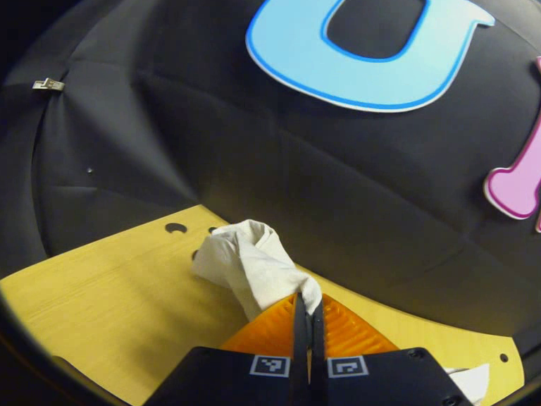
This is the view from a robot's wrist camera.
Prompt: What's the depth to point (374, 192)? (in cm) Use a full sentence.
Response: Looking through the camera, point (374, 192) is about 27.4 cm away.

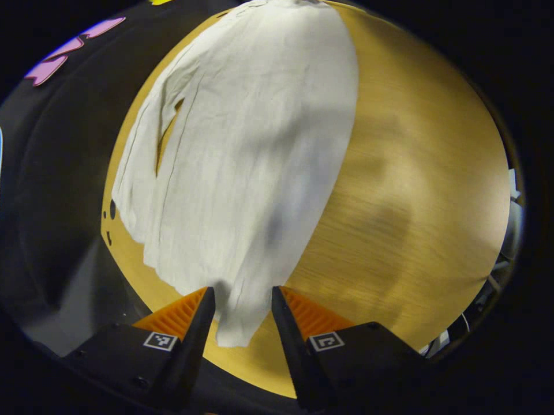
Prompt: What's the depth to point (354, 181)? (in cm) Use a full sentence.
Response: Looking through the camera, point (354, 181) is about 12.4 cm away.

